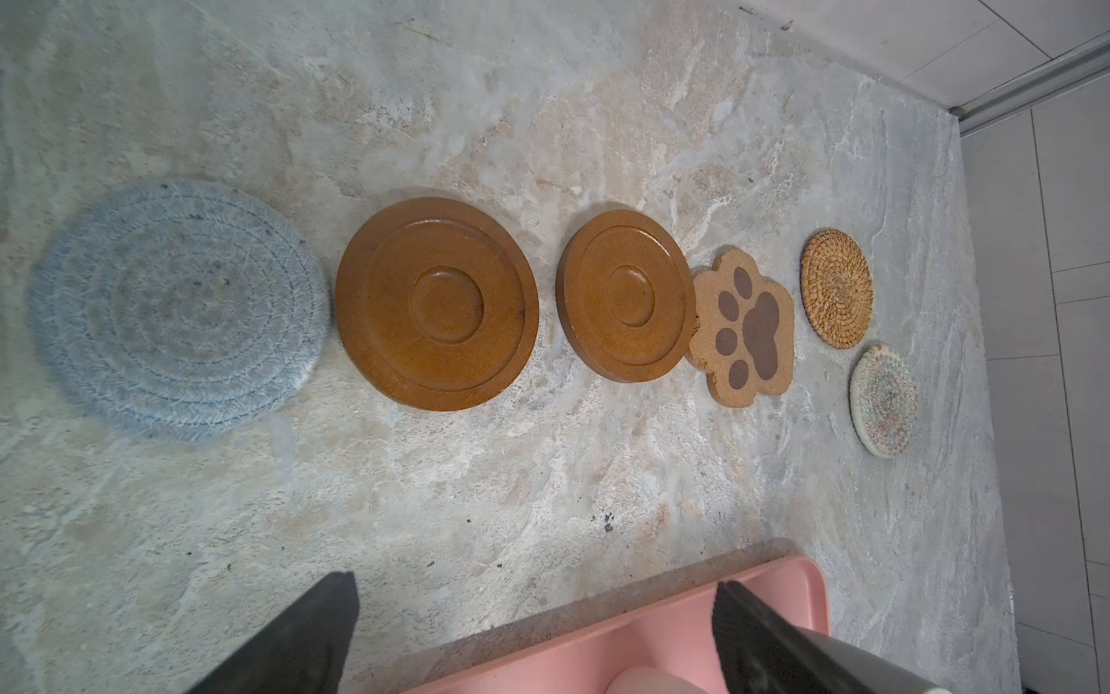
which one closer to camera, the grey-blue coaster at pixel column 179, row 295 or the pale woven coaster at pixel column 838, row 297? The grey-blue coaster
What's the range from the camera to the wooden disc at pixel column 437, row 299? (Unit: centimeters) About 21.8cm
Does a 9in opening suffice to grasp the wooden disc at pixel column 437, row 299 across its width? Yep
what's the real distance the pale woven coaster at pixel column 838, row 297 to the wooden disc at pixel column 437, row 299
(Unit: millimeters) About 382mm
